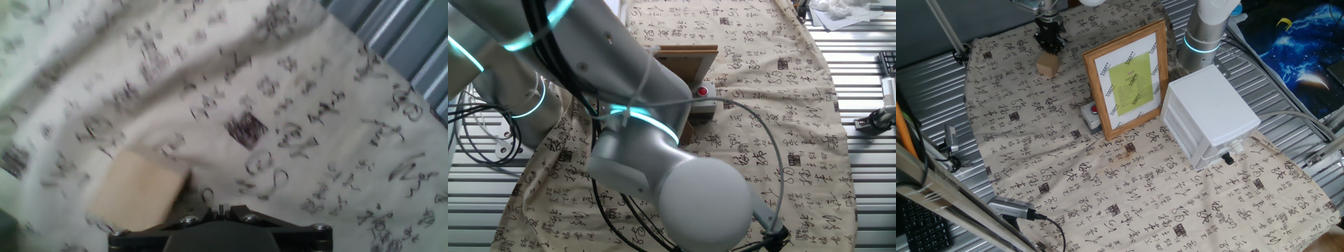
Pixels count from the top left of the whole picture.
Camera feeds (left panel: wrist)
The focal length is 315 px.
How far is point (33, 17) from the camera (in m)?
0.311
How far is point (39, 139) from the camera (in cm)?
30.7
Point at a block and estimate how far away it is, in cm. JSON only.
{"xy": [136, 192], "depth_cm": 25.7}
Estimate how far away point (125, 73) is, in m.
0.311
